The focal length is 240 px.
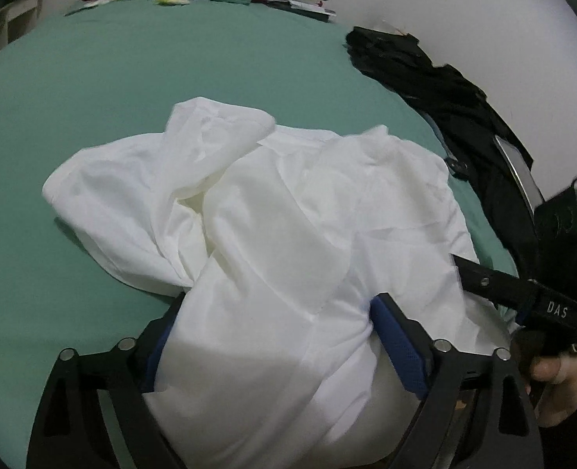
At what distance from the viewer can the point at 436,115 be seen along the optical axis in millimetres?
373

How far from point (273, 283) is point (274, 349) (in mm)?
27

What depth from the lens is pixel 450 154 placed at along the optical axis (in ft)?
1.130

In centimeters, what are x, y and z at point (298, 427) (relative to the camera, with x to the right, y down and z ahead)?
(0.4, 7.6, 7.2)

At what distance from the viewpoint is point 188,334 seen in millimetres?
79

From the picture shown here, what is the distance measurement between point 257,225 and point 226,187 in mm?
26

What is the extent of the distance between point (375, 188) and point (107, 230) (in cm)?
15.6

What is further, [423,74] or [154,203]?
[423,74]

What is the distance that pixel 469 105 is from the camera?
348 mm

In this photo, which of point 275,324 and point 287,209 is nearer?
point 275,324

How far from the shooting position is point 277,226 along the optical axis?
0.107 metres

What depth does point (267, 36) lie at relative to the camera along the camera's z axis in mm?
376

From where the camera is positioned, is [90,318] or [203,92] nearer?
[90,318]

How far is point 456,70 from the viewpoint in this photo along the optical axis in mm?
350

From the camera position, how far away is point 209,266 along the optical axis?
3.91 inches

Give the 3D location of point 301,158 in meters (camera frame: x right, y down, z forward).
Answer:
(0.008, -0.046, 0.142)

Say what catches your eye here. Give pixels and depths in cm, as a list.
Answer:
- black garment (444, 90): 35.6 cm
- green bed sheet (131, 83): 17.1 cm
- crumpled white garment (272, 223): 10.7 cm

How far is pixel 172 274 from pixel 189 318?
0.072 ft
